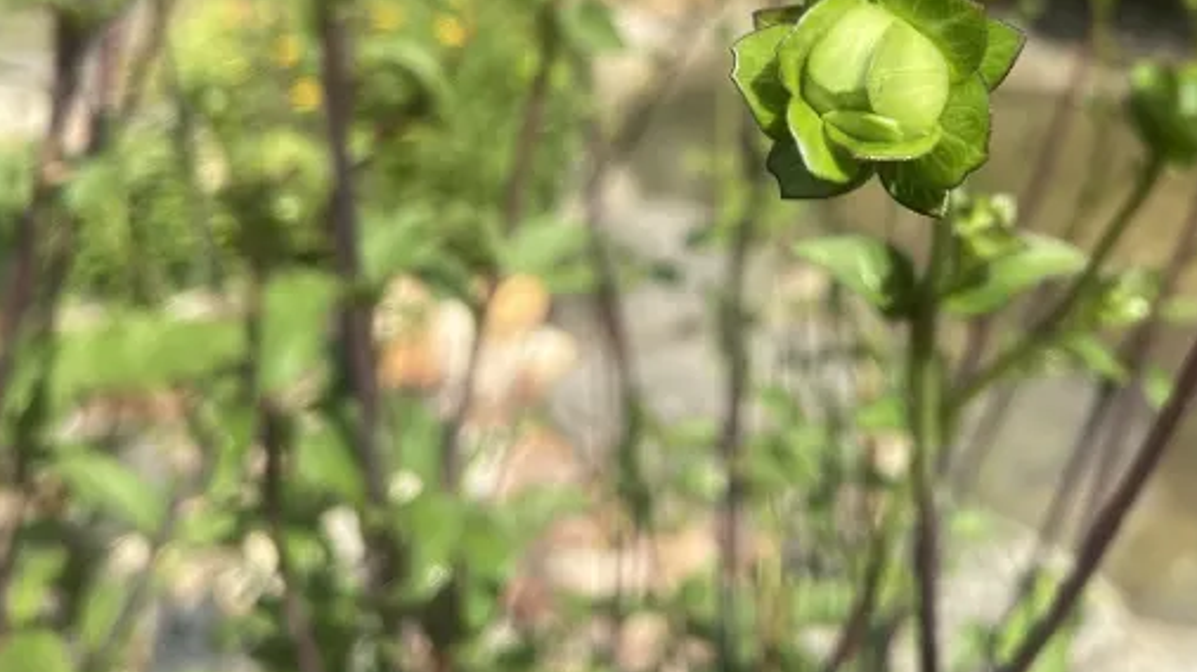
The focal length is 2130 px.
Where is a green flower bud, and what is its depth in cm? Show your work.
Location: (874, 81)
Endpoints: (736, 84), (1006, 74)
Apparent span = √((1006 − 736)² + (84 − 74)²) = 270 px
Physical span ≈ 3.4 cm
Distance from the camera = focal length × physical span ÷ apparent span = 2130 × 3.4 ÷ 270 = 26.8 cm
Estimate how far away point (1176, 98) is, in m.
0.34
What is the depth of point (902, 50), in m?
0.27
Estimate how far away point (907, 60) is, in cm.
27.0
